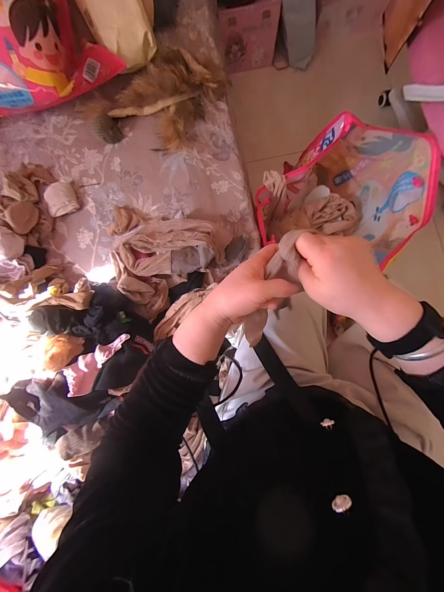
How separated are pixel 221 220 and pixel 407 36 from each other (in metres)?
0.61

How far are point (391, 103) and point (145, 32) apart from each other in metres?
0.98

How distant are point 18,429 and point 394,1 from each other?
126.1cm

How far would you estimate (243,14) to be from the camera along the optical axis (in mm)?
889

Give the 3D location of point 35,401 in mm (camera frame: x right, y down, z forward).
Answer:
(-340, 193, 459)

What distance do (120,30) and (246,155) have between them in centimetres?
60.5

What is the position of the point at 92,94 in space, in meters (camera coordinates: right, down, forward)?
(-0.324, -0.502, 0.630)

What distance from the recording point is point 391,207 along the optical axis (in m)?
0.69

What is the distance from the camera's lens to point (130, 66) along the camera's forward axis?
0.59m

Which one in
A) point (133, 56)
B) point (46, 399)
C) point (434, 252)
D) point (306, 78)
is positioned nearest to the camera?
point (46, 399)

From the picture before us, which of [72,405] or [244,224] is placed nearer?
[72,405]

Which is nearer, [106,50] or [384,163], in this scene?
[106,50]

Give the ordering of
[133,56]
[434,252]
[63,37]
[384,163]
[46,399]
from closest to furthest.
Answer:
[46,399] → [63,37] → [133,56] → [384,163] → [434,252]

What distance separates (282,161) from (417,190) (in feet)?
1.81

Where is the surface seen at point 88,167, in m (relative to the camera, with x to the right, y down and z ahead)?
(-0.329, -0.315, 0.620)

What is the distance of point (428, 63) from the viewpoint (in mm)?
575

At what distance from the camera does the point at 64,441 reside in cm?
43.4

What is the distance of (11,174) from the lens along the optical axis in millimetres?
581

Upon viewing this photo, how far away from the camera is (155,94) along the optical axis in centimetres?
58.9

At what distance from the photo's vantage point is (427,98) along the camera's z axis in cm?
57.2

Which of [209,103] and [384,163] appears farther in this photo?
[384,163]

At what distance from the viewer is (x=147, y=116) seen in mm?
624

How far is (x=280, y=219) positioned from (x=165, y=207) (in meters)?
0.36
